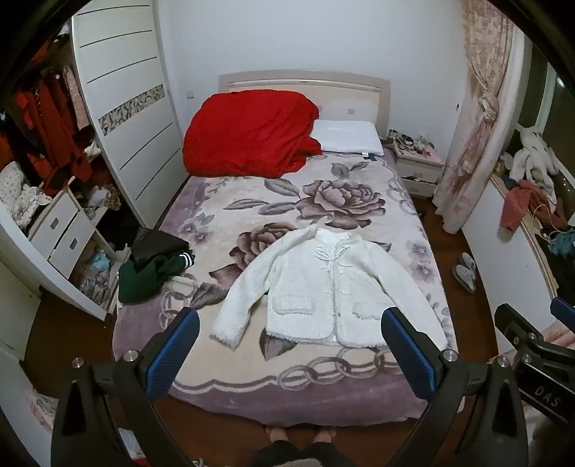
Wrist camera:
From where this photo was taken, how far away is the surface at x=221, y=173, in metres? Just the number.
1.24
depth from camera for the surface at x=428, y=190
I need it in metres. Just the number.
1.66
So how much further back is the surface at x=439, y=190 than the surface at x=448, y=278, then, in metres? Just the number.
0.29
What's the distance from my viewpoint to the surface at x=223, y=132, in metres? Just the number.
1.19
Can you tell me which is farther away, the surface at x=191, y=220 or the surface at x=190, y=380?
surface at x=191, y=220
